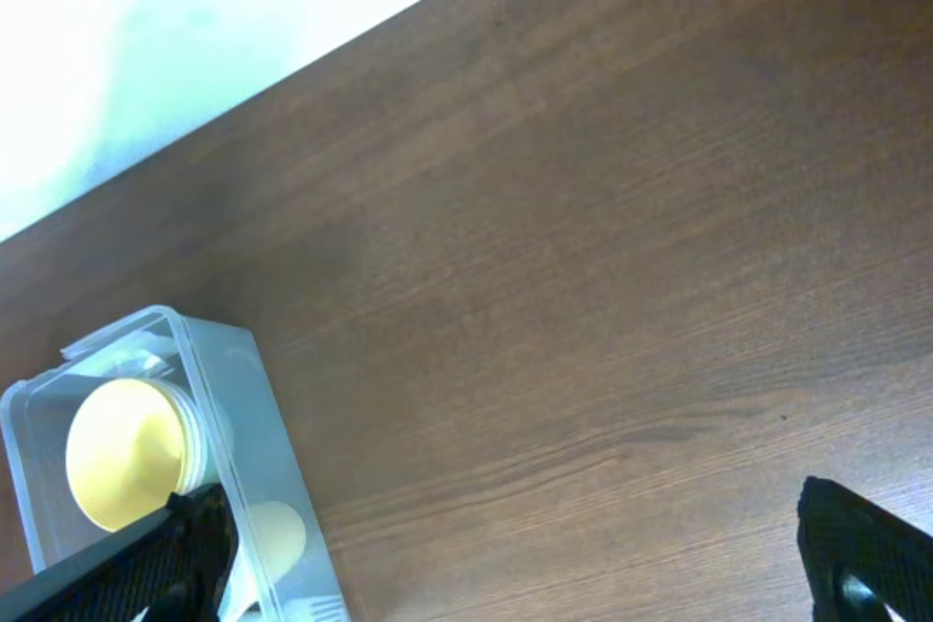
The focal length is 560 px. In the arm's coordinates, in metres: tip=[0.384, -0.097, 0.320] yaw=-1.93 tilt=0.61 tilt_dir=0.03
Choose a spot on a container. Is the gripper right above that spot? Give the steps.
Container: pixel (228, 394)
Spot straight below the gripper: (620, 411)
Offset right in the image ≈ -0.291 m
Offset up in the image ≈ 0.010 m
Image right, in the arm's axes = (cos(yaw), sin(yaw)) = (cos(-1.93), sin(-1.93)) = (-0.352, -0.936)
Image up, in the arm's axes = (-sin(yaw), cos(yaw)) = (0.936, -0.352)
Move = offset right · image right + offset up · image up = -0.291 · (-0.352, -0.936) + 0.010 · (0.936, -0.352) = (0.112, 0.269) m
Target = tip + move = (0.384, -0.097) + (0.112, 0.269) = (0.496, 0.172) m
Distance to move = √(0.112² + 0.269²) = 0.291 m
Lined up (within 0.02 m)? 0.291 ≥ 0.02, so no
